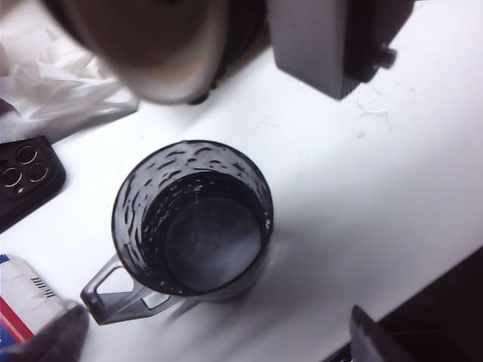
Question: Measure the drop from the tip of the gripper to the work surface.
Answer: The tips are 148 millimeters up.

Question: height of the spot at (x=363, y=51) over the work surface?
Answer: Its height is 181 millimeters.

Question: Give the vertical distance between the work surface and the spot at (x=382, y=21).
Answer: It's 187 millimeters up.

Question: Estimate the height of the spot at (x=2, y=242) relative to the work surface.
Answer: It's 0 millimeters up.

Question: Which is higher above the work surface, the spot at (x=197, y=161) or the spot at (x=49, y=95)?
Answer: The spot at (x=197, y=161) is higher.

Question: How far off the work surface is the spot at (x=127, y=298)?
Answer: Its height is 78 millimeters.

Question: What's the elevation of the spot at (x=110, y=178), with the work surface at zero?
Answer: It's 0 millimeters up.

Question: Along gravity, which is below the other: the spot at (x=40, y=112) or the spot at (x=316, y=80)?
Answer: It's the spot at (x=40, y=112).

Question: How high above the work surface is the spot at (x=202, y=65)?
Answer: Its height is 183 millimeters.

